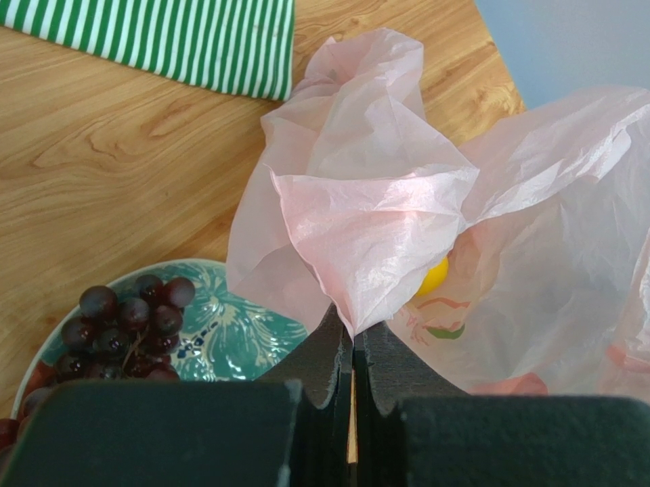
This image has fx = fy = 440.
Taking depth into account, point [12, 196] and point [192, 109] are 5.9 inches apart.
Relative to the camera, point [601, 36] sits at a depth of 23.7 inches.
Of point [102, 335] and point [420, 391], the shallower in depth is point [420, 391].
